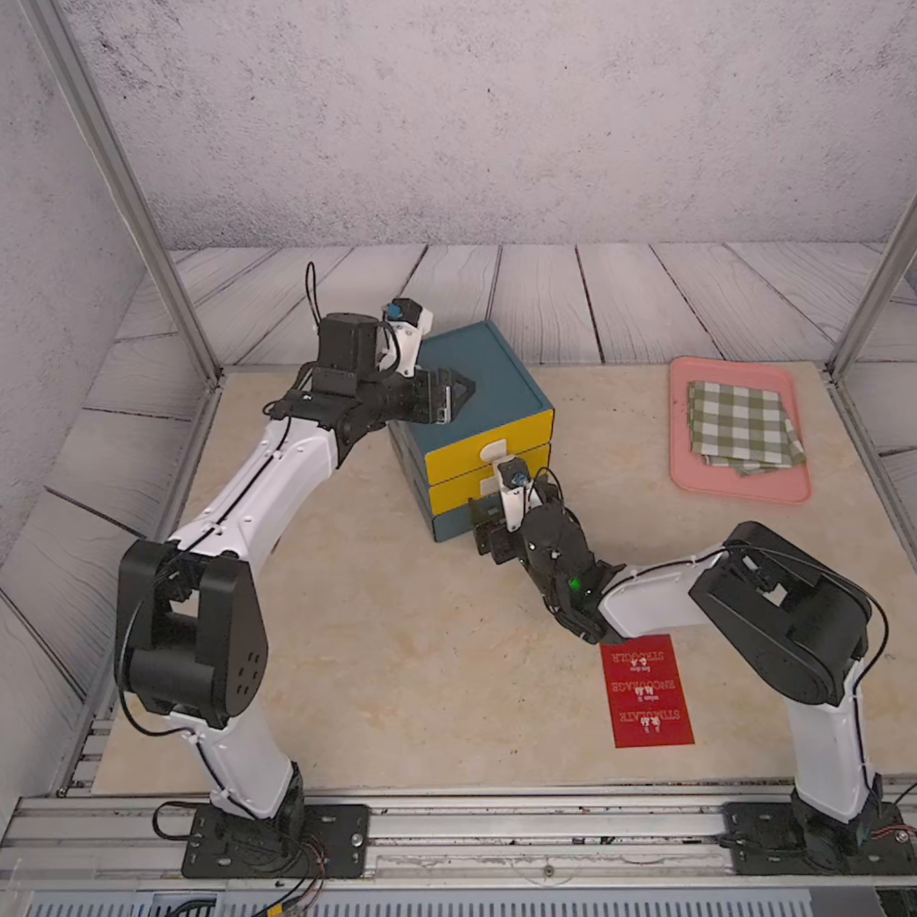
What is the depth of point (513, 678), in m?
0.871
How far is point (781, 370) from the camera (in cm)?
123.2
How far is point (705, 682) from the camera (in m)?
0.866
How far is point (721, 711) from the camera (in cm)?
84.2
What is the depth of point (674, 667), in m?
0.878
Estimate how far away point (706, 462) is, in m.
1.085
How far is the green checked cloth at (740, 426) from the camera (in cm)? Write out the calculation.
Edges: (688, 426), (793, 426)
Real span ≈ 17.7 cm
Apparent span = 793 - 688 = 105 px
Focal length ≈ 660 px
Depth = focal length * real span / apparent span = 660 * 17.7 / 105 = 111.3 cm
